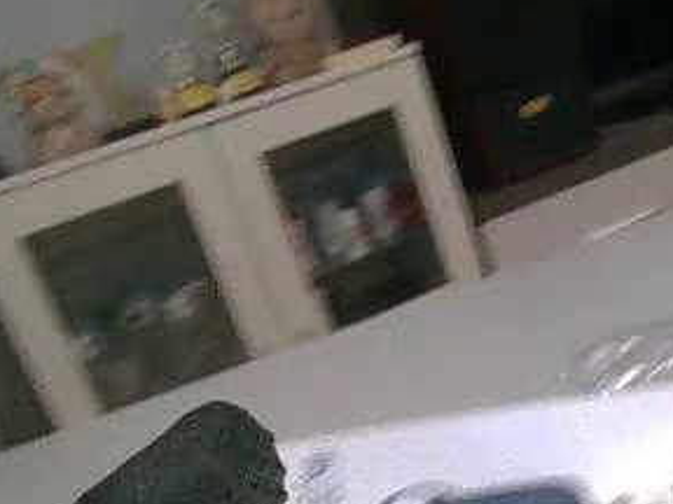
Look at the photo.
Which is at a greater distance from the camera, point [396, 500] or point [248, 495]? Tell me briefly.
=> Point [396, 500] is more distant.
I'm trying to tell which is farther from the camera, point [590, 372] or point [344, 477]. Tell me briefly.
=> That's point [590, 372].
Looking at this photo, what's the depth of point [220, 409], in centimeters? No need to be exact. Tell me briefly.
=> 10 centimeters from the camera.
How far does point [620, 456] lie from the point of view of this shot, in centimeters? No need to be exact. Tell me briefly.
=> Looks like 30 centimeters.
